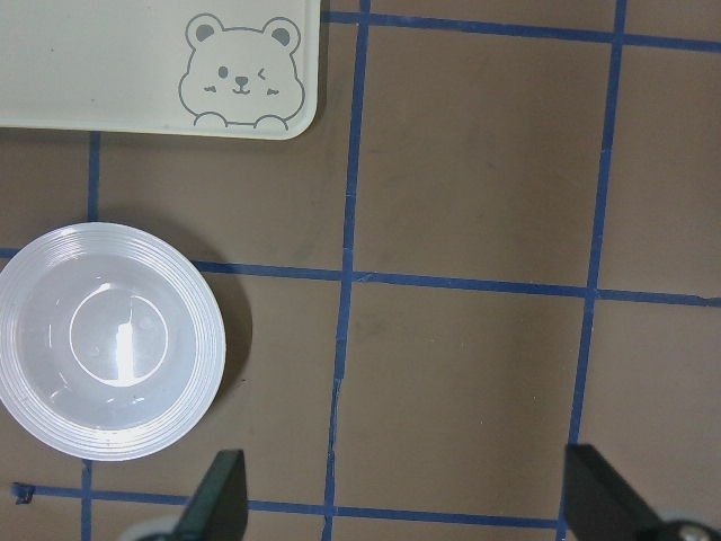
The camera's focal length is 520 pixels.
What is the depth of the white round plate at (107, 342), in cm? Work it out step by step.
Real size ≈ 22.2 cm
Opposite edges: (113, 223), (113, 460)
Size in the image = 460 - 223 = 237 px
Distance = focal length * real size / size in the image = 520 * 22.2 / 237 = 48.7 cm
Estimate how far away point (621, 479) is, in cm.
12.5
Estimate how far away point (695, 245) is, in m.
0.506
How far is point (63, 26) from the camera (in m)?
0.479
